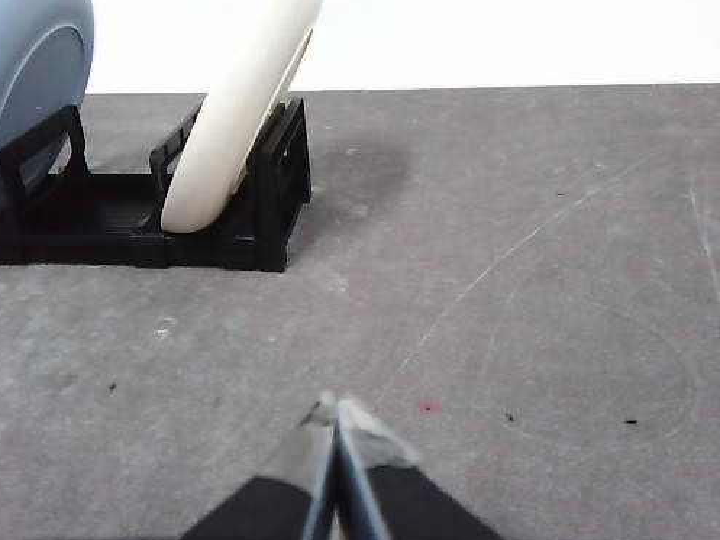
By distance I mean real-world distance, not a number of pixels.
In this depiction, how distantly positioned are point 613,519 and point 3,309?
1.149 feet

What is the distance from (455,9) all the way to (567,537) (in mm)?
599

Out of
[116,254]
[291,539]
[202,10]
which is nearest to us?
[291,539]

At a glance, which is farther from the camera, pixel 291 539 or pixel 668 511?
pixel 668 511

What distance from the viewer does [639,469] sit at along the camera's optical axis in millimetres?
274

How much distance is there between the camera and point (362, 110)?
688 mm

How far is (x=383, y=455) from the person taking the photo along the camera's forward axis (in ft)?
0.338

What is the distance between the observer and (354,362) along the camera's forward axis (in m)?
0.338

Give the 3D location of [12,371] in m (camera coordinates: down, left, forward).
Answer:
(0.054, 0.184, 0.340)

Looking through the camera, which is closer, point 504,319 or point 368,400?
point 368,400

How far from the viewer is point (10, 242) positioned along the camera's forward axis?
1.409 ft

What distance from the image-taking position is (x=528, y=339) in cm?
35.0

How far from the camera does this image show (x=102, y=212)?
0.492m

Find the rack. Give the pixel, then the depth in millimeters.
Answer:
(226, 228), 419 millimeters

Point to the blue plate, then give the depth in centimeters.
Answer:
[0, 83], 37.2 centimeters

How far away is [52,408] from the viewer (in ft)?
1.032

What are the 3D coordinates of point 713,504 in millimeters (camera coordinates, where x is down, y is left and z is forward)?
(92, -138, 258)

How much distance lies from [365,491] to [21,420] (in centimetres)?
27.5

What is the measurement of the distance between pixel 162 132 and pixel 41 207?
22.0 cm
